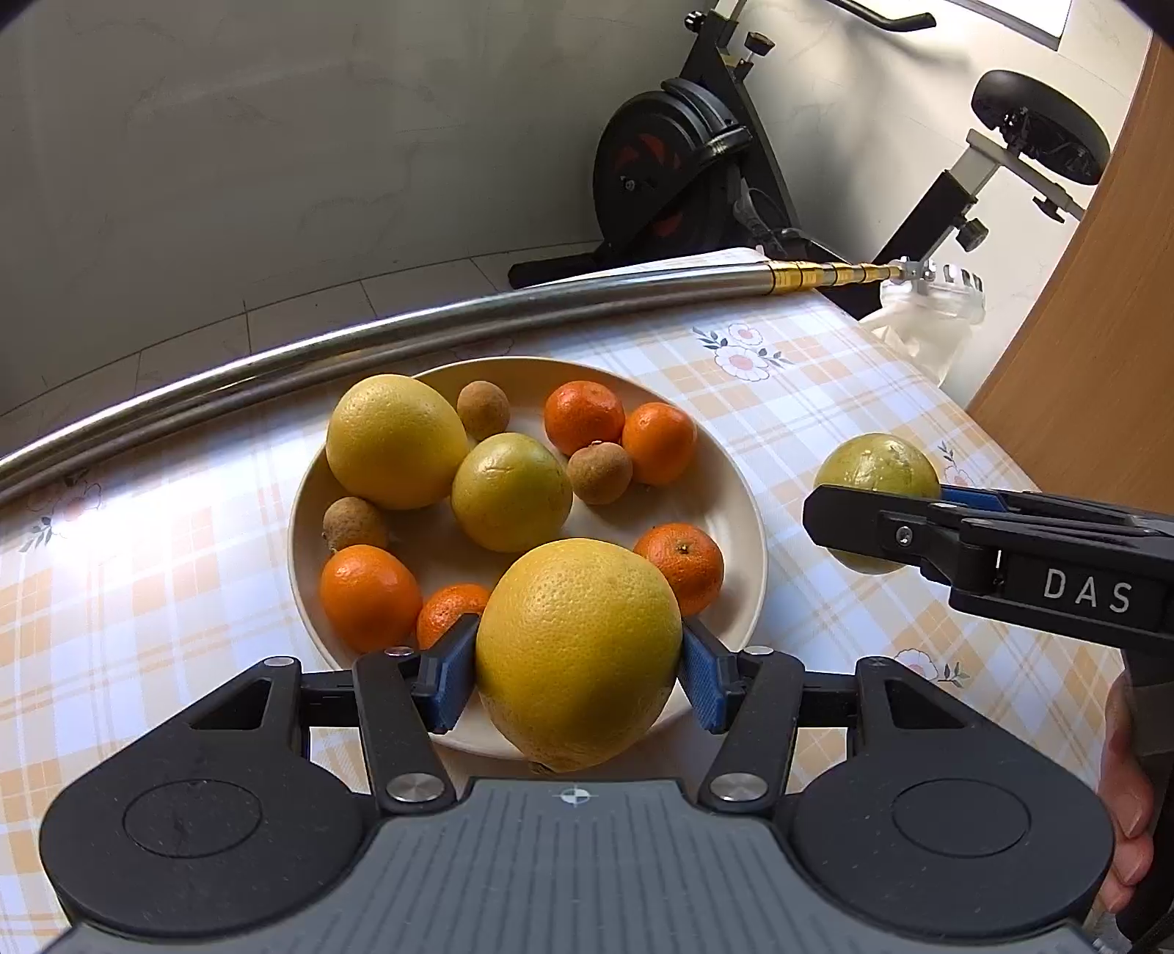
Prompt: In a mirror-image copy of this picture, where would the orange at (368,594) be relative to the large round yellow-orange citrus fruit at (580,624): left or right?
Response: right

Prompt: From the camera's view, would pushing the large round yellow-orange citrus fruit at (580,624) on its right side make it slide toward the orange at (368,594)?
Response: yes

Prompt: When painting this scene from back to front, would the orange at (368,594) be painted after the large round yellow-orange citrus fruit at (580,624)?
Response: no

